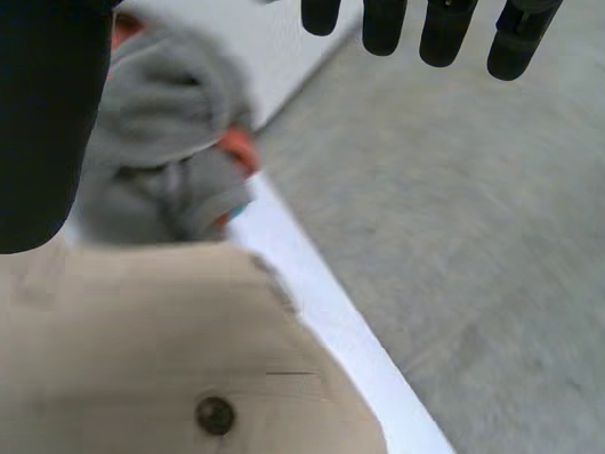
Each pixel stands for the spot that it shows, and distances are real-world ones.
Straight-line distance, the spot at x=333, y=220 to the spot at x=124, y=134? -> 0.443m
Between the spot at x=530, y=180 and the spot at x=276, y=81, what's the distance? -> 0.509m
Estimate the true distance between the spot at x=459, y=331 and the spot at x=288, y=143. -> 0.498m
